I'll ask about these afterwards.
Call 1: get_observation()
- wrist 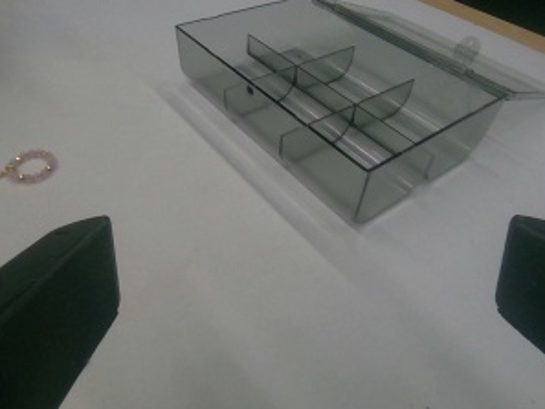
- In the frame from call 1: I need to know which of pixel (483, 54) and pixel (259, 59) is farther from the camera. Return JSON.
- {"estimate": "pixel (483, 54)"}
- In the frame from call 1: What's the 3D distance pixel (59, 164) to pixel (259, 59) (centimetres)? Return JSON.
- {"estimate_cm": 17.2}
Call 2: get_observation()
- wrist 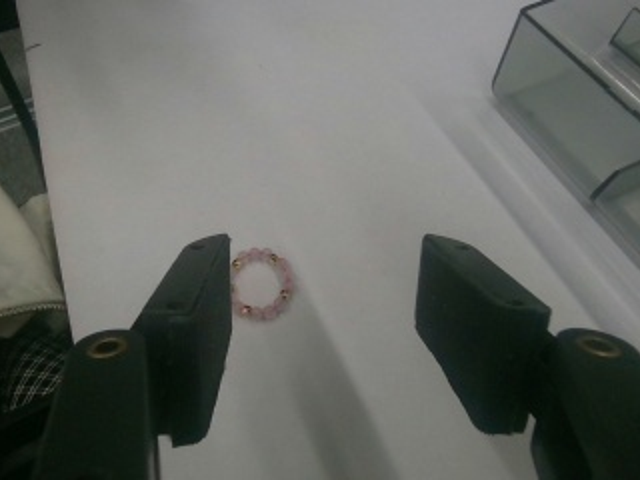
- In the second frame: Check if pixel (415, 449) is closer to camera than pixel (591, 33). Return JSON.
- {"estimate": true}
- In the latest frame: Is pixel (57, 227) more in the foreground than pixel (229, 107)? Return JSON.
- {"estimate": true}
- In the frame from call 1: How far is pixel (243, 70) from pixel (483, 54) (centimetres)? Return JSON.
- {"estimate_cm": 23.2}
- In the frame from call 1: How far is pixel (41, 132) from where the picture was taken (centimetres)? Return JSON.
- {"estimate_cm": 25.3}
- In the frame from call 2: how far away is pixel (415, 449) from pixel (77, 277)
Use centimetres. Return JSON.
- {"estimate_cm": 13.3}
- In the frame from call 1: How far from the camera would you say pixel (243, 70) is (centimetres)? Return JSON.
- {"estimate_cm": 31.8}
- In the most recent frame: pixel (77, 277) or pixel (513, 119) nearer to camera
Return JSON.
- {"estimate": "pixel (77, 277)"}
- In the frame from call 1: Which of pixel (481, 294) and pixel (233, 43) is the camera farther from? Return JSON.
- {"estimate": "pixel (233, 43)"}
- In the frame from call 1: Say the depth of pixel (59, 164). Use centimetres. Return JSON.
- {"estimate_cm": 23.5}
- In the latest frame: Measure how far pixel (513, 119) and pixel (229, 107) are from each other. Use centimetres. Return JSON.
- {"estimate_cm": 12.5}
